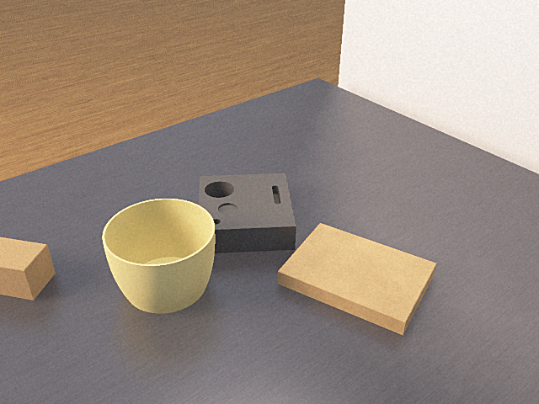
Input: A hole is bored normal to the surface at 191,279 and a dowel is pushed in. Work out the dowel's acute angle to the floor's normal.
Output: Approx. 84°
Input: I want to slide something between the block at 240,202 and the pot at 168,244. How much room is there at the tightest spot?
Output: Approx. 0.008 m
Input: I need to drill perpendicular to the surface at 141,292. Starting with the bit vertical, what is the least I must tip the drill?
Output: Approx. 81°
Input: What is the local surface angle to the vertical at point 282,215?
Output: Approx. 90°
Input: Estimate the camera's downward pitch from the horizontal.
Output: Approx. 35°
